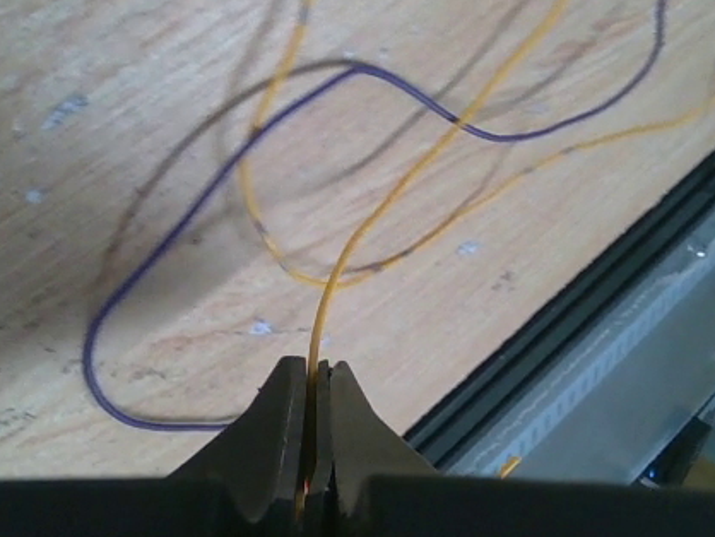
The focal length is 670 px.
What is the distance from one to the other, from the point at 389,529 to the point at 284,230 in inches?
5.33

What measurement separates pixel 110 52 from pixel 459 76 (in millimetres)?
98

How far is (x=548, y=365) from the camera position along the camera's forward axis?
0.348 meters

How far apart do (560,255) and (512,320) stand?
0.112 feet

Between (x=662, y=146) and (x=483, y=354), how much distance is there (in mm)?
122

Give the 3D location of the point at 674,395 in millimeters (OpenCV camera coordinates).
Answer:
(300, 121, 648)

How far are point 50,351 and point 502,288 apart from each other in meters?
0.180

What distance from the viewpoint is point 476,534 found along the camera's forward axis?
3.3 cm

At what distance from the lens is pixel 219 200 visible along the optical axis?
0.146m

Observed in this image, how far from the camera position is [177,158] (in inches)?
5.23

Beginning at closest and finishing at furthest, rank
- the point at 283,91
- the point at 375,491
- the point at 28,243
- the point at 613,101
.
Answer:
1. the point at 375,491
2. the point at 28,243
3. the point at 283,91
4. the point at 613,101

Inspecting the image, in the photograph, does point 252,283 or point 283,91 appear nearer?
point 283,91

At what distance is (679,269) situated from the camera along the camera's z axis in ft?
1.326

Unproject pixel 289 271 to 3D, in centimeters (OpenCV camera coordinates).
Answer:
(-1.8, 0.1, 17.4)

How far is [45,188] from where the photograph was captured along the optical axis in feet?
0.383

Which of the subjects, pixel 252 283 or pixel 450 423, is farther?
pixel 450 423

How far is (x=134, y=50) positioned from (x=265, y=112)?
0.111 ft

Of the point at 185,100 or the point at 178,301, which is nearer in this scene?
the point at 185,100

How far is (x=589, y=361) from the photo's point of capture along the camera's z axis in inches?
15.09

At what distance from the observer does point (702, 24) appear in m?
0.268

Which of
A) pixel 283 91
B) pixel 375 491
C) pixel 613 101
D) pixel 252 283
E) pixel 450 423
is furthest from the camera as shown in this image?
pixel 450 423

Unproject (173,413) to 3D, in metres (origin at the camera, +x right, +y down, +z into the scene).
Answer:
(-0.048, 0.038, 0.171)

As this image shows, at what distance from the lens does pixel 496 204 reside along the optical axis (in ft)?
0.759
